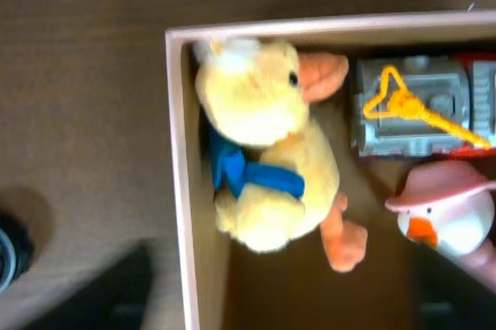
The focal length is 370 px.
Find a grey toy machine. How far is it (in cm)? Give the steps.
Pixel: (470, 87)
Opposite edges: (440, 57), (440, 153)
Size in pixels = 153 - 57 = 96 px
True size ≈ 4.6 cm
Depth = focal length × true size / size in pixels = 370 × 4.6 / 96 = 17.7 cm
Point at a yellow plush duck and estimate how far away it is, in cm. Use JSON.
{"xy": [260, 82], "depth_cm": 15.2}
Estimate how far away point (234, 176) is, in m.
0.161
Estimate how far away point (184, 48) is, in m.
0.148
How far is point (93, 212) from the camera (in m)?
0.257
